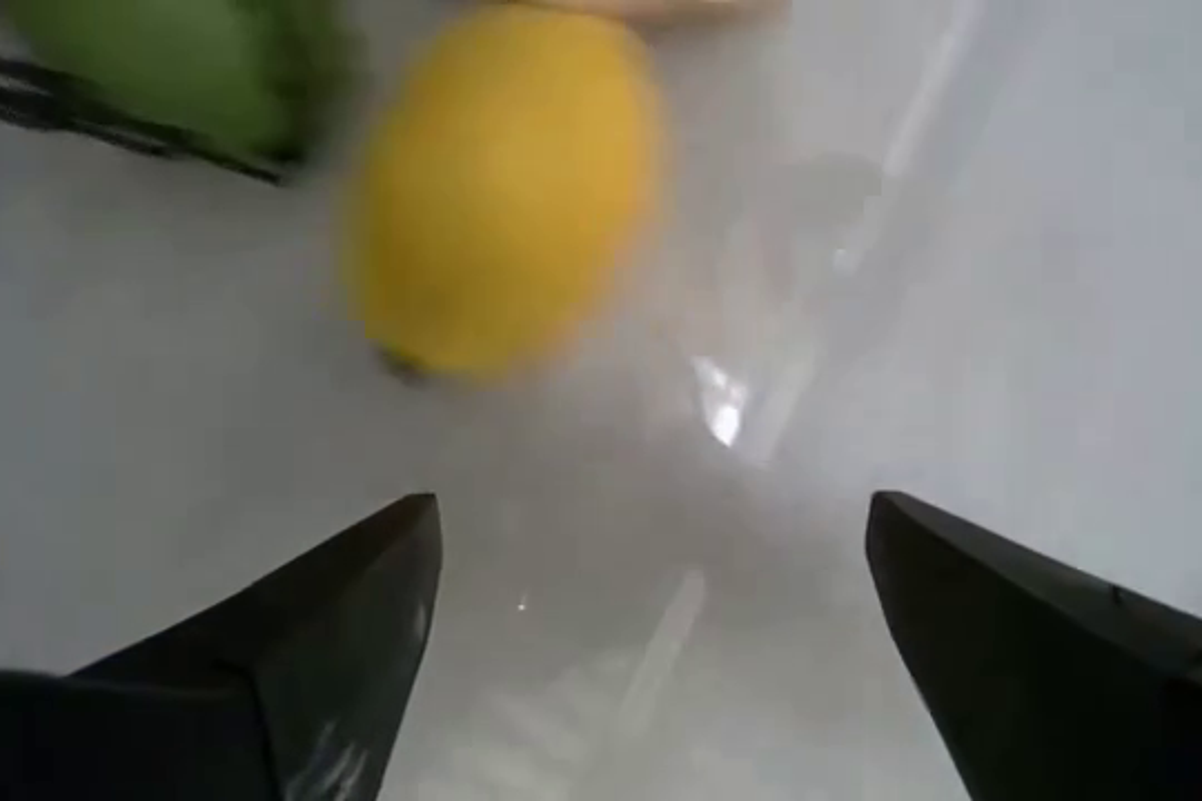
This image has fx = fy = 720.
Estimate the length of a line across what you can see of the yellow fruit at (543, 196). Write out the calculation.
True size ≈ 5.3 cm
Edges: (361, 174), (655, 211)
Apparent size = √((655 - 361)² + (211 - 174)²) = 296 px
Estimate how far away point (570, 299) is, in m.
0.13
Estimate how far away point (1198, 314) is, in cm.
16.5
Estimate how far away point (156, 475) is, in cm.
15.4
